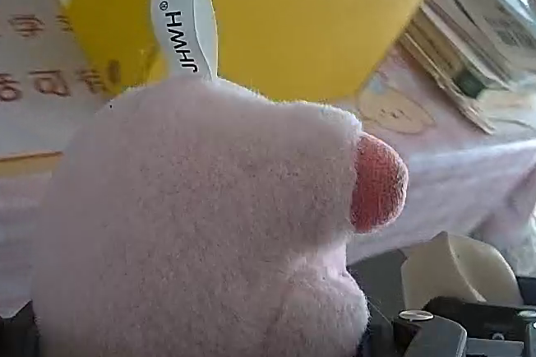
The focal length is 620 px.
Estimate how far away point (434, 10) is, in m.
0.696
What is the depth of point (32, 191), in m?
0.335
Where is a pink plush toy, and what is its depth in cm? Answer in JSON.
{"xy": [200, 231], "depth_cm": 9.7}
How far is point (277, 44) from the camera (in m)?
0.421
